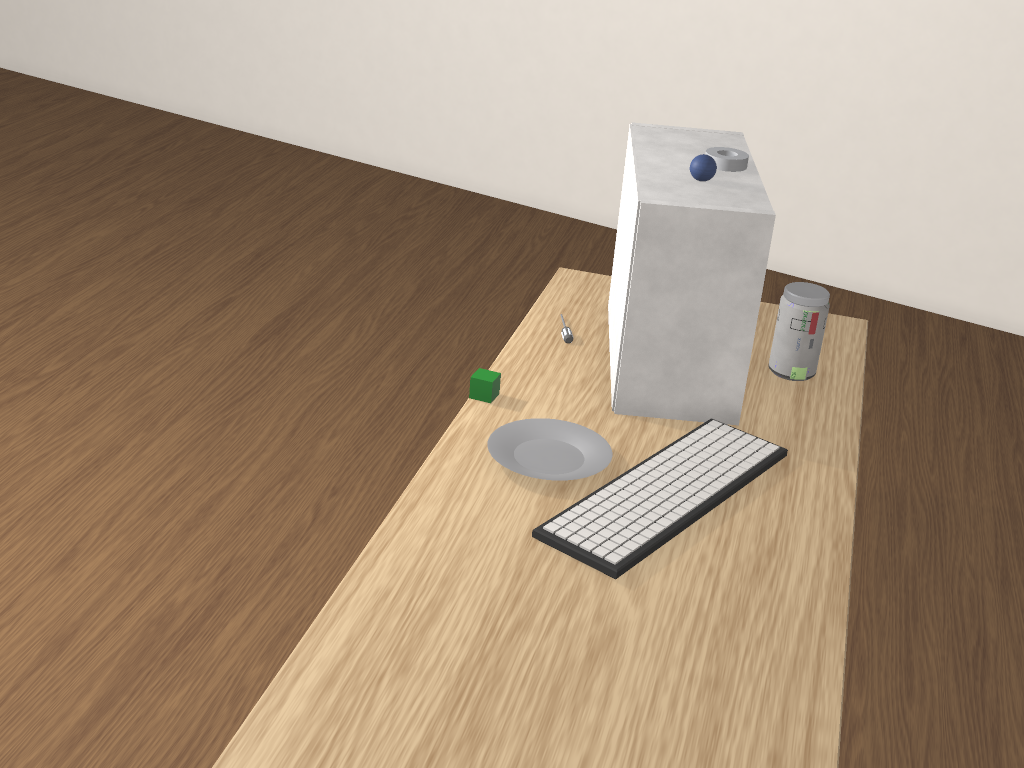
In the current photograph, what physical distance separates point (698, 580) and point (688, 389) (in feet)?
1.388

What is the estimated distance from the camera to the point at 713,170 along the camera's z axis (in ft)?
6.246

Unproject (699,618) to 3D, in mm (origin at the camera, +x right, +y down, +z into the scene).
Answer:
(219, 274, 1513)

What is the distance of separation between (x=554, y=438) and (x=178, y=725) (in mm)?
905

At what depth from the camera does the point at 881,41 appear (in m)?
4.020

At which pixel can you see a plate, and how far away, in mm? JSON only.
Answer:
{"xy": [549, 449], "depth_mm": 1837}

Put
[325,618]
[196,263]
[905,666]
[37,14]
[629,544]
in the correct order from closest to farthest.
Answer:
[325,618], [629,544], [905,666], [196,263], [37,14]

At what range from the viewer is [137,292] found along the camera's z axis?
3.892 metres

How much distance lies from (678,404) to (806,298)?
0.289 meters

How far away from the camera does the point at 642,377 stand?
75.96 inches

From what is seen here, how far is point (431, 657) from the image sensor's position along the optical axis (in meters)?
1.412

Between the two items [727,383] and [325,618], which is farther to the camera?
[727,383]

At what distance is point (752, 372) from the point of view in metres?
2.129

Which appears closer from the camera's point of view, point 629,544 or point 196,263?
point 629,544

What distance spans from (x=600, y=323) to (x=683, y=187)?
423mm

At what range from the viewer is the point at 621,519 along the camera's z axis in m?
1.661

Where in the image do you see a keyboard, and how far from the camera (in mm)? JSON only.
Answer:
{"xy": [659, 497], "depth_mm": 1721}

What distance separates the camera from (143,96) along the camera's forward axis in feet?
18.704

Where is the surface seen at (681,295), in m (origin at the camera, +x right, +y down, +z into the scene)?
(0.244, -0.127, 1.868)
